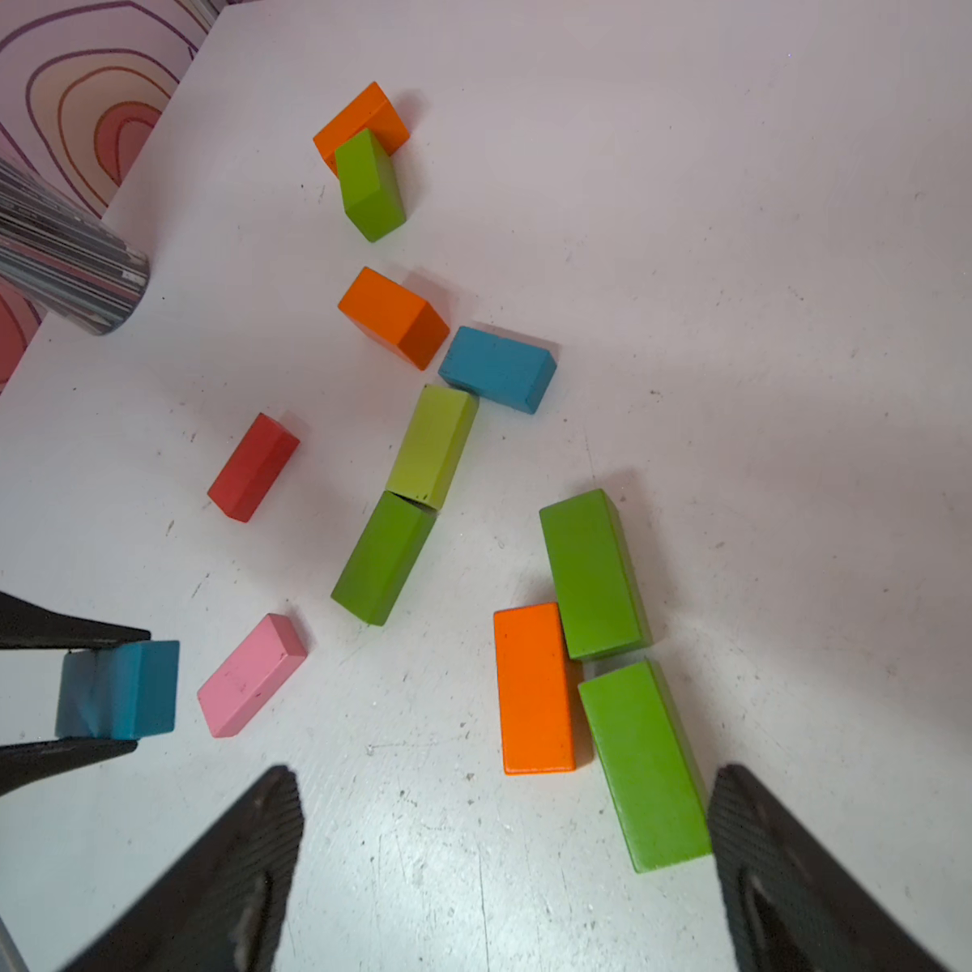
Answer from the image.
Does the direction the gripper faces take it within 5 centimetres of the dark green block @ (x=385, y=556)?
No.
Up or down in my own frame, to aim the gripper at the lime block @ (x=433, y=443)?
Down.
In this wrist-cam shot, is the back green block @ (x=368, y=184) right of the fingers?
No.
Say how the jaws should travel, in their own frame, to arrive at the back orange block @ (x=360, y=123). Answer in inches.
Left: 4.3 inches / up: 5.1 inches / forward: 15.0 inches.
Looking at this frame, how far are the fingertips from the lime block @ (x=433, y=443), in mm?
213 millimetres.
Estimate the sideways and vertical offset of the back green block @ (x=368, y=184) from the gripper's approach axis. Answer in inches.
Left: 3.8 inches / up: 3.7 inches.
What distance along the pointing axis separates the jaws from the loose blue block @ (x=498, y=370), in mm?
221 millimetres.
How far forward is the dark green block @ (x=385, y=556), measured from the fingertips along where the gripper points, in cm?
17.3 centimetres.
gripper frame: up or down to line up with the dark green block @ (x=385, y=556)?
Down.
